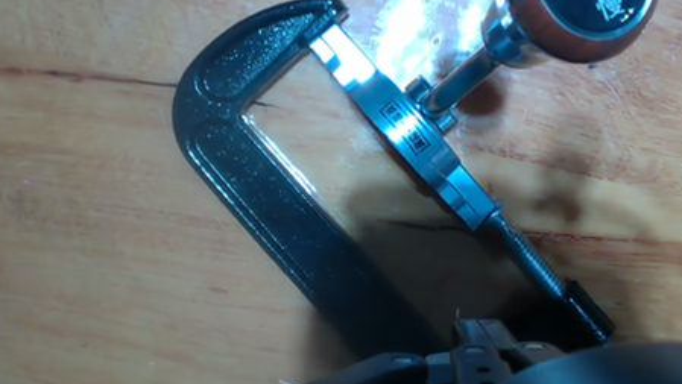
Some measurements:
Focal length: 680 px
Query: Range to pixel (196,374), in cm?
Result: 46.8cm
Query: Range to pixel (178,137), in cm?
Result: 42.8cm
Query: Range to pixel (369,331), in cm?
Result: 44.3cm
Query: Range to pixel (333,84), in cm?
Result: 43.8cm
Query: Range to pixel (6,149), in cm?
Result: 46.0cm
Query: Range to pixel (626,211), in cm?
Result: 43.3cm
